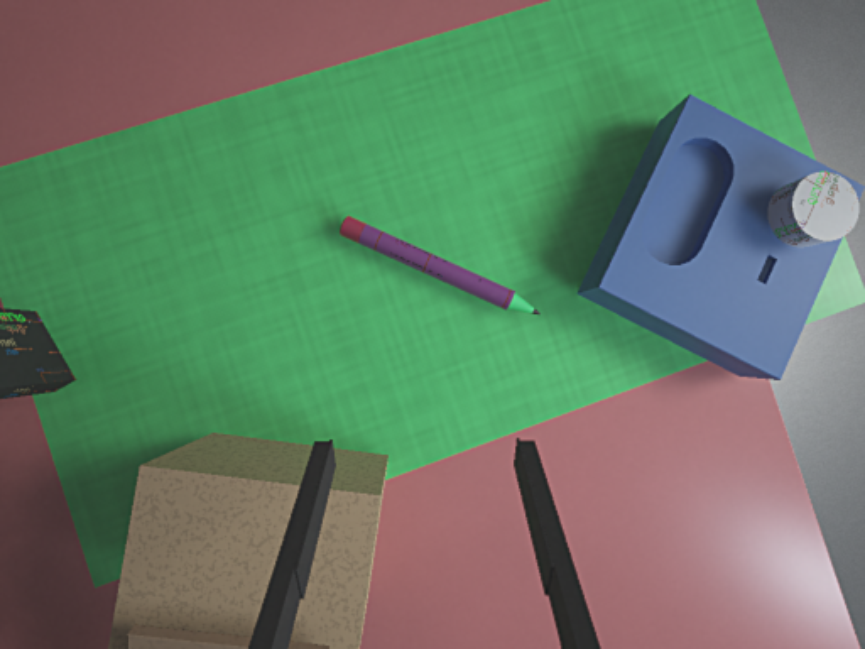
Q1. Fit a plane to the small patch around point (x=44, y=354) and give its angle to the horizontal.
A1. Roughly 90°.

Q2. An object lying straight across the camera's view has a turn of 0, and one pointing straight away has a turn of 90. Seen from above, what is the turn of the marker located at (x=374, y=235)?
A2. Roughly 24°.

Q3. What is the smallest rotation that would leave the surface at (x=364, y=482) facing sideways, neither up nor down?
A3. Roughly 0°.

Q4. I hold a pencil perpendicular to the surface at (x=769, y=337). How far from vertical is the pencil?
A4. Roughly 0°.

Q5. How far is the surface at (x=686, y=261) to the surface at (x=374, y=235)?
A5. Roughly 7 in.

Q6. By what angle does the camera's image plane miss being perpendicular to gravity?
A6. Roughly 4°.

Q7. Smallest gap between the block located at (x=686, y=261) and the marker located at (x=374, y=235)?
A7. Roughly 1 in.

